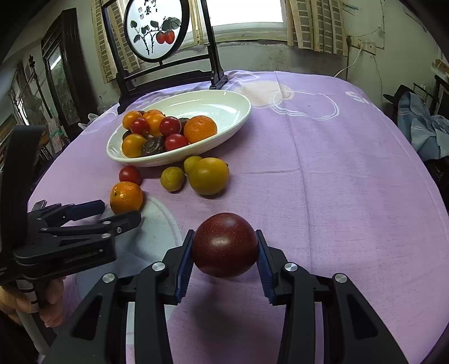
Seen by the camera, which item is not farther left, the dark red plum or the mandarin at pixel <126, 197>?
the dark red plum
If fog creeps into the image from the bottom edge, which of the dark red plum or the larger yellow-green fruit at pixel <208, 175> is swallowed first?
the dark red plum
Is `depth(the dark red plum) - depth(the mandarin at pixel <126, 197>)` positive or negative?
negative
In the camera's image, would moving the dark red plum straight to the left head it toward the red tomato at pixel <130, 174>?
yes
Suppose the red tomato at pixel <130, 174> and a cup placed at the exact middle of the image trade positions. Which way does the cup travel, right or left?
left
Horizontally in the camera view, the space between the larger yellow-green fruit at pixel <208, 175> and the mandarin at pixel <126, 197> lies on which side of the larger yellow-green fruit at pixel <208, 175>, left or right?
left
